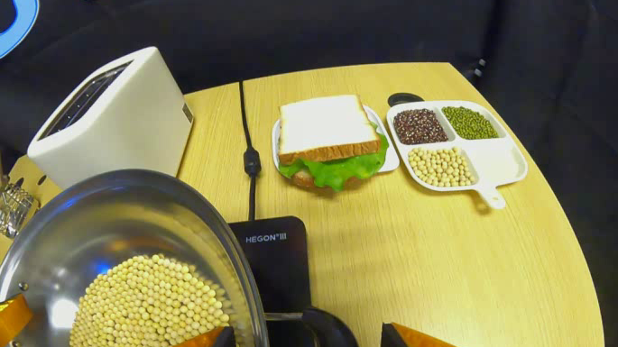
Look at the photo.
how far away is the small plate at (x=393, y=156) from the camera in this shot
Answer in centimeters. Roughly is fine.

I'd say 30 cm.

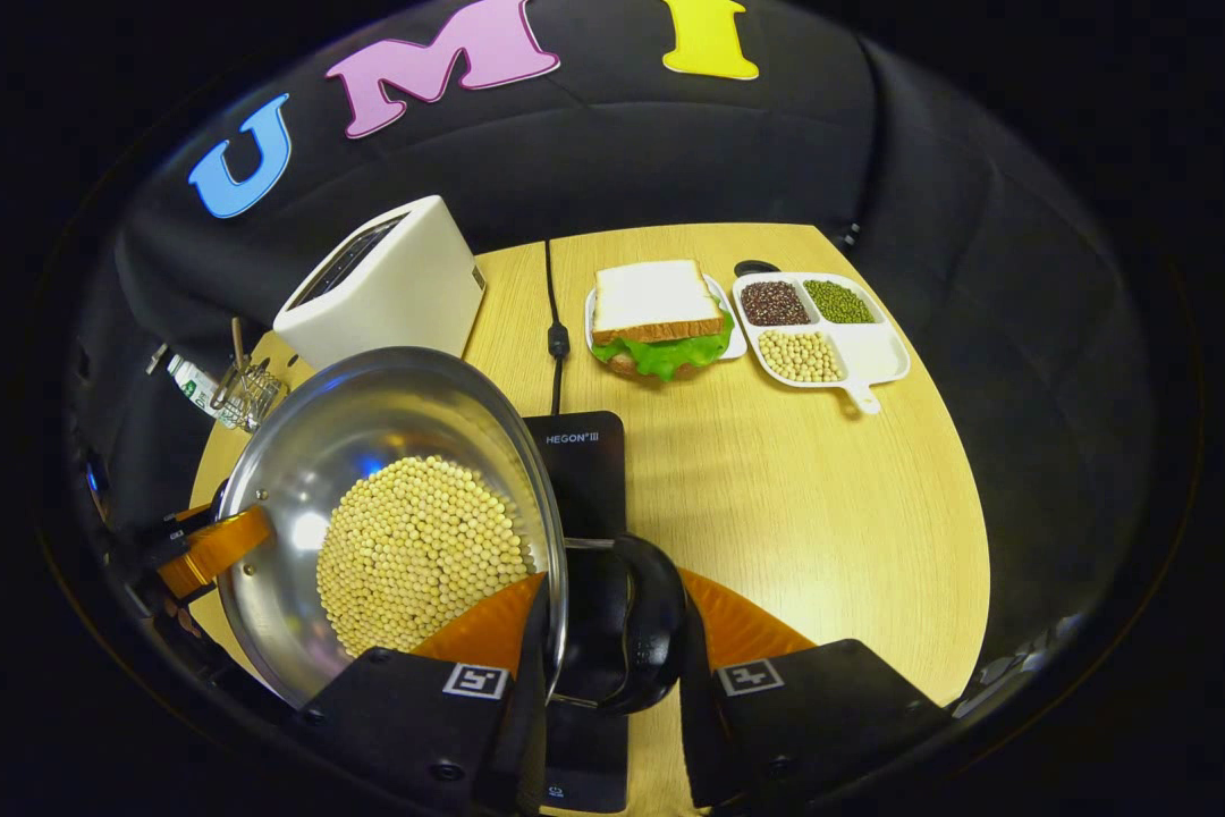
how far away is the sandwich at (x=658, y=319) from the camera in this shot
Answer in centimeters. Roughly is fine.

I'd say 26 cm.

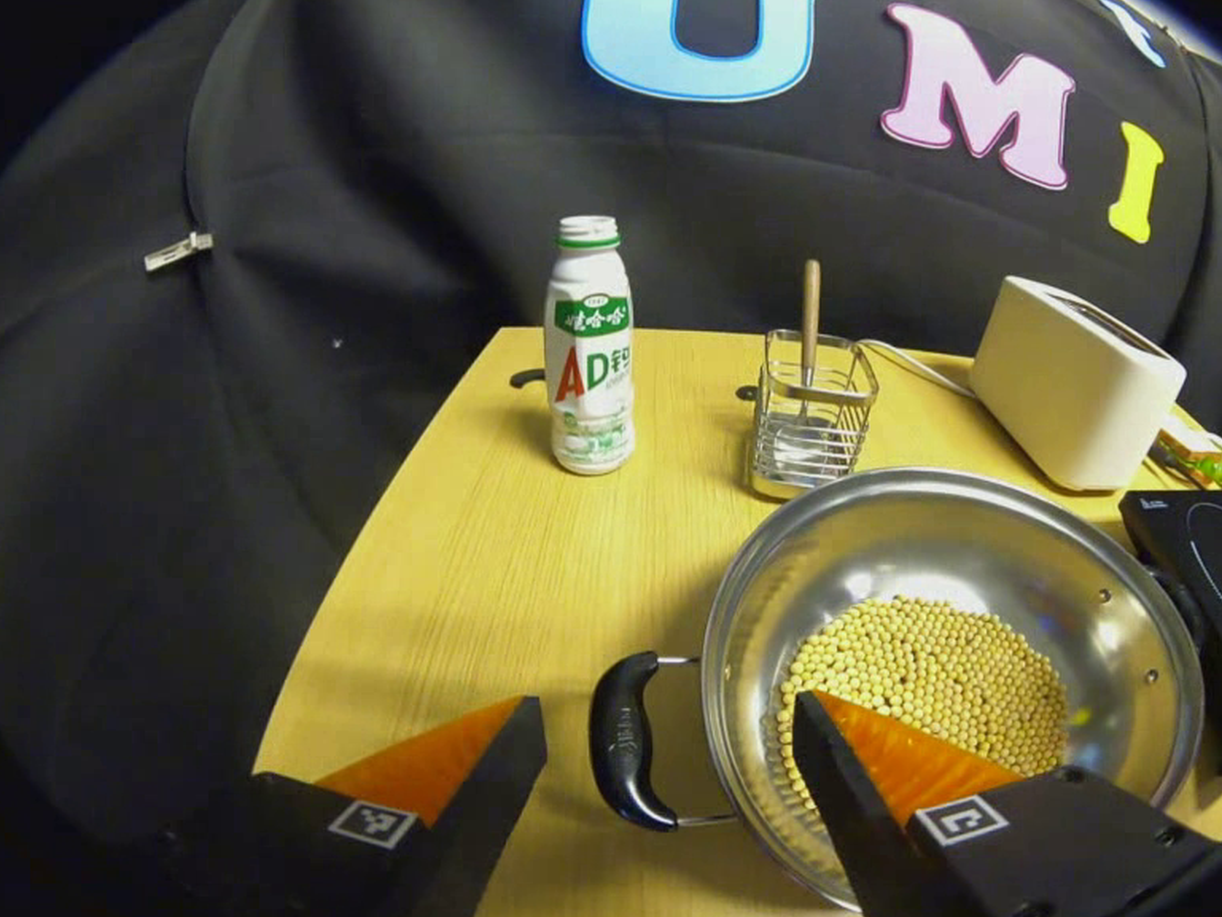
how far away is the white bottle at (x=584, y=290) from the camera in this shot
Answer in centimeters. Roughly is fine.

I'd say 28 cm.

